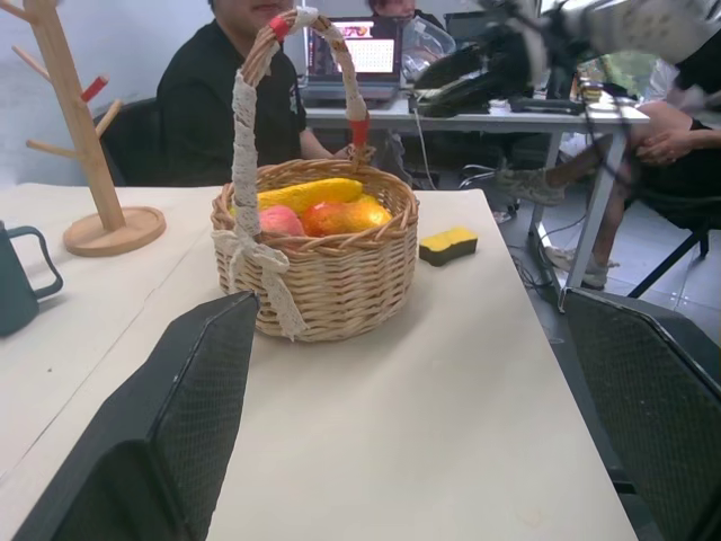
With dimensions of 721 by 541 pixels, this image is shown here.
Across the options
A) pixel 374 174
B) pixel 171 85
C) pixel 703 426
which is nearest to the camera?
pixel 703 426

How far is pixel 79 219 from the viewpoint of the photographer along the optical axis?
0.695m

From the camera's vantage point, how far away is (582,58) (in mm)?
410

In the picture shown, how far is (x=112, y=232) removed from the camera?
62.4 centimetres

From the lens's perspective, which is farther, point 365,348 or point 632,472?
point 365,348

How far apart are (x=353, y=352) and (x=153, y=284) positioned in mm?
275

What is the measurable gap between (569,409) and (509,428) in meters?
0.055

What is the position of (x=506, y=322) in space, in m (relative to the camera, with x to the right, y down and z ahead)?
(0.144, 0.050, 0.438)

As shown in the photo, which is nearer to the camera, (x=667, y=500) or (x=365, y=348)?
(x=667, y=500)

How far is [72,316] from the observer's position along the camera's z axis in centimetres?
46.4

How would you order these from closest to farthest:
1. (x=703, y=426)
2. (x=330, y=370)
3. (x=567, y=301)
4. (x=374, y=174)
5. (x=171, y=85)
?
(x=703, y=426) → (x=567, y=301) → (x=330, y=370) → (x=374, y=174) → (x=171, y=85)

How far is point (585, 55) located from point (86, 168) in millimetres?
600

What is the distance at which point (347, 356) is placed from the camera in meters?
0.390

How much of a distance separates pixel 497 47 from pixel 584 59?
0.086 meters

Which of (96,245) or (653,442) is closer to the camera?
(653,442)

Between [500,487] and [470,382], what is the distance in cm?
9.3

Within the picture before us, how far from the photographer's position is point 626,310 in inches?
3.04

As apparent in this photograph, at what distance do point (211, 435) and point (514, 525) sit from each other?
0.860 feet

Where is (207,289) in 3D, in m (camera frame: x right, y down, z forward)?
(-0.173, 0.019, 0.504)

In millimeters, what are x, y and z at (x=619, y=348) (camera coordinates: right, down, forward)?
(47, 14, 81)

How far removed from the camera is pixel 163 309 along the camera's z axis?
47.2 cm

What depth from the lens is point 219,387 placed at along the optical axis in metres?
0.076

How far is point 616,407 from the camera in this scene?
82mm
